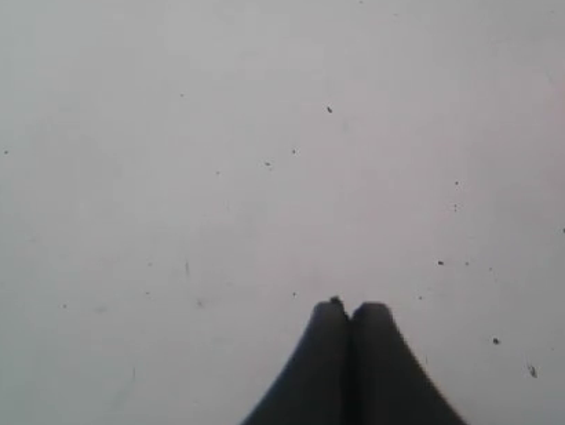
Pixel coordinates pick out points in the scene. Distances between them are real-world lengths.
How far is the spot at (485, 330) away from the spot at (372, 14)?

229mm

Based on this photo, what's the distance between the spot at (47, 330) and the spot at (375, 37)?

244mm

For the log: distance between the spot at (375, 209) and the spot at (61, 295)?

129mm

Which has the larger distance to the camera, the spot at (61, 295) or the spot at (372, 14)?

The spot at (372, 14)

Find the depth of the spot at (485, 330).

254mm

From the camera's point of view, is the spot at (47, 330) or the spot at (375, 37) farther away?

The spot at (375, 37)

